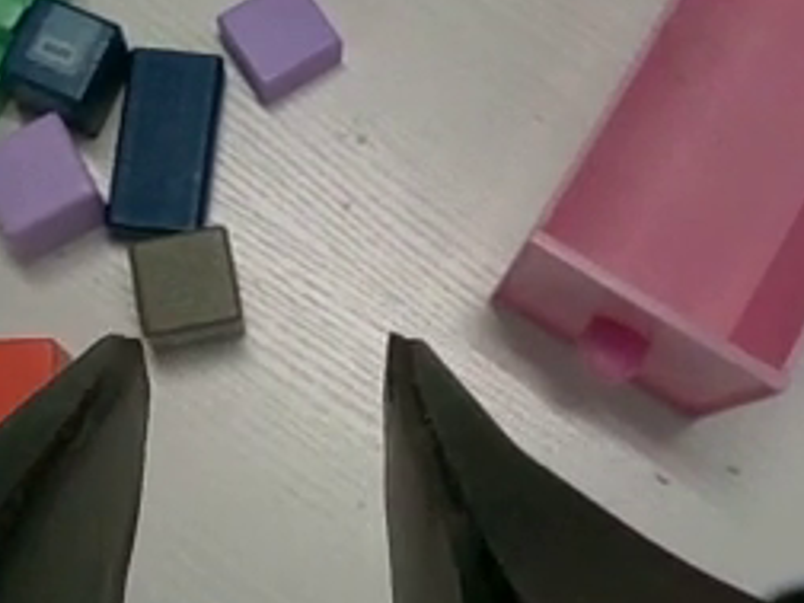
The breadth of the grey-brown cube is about 3.0 cm.
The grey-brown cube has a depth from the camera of 36.2 cm.
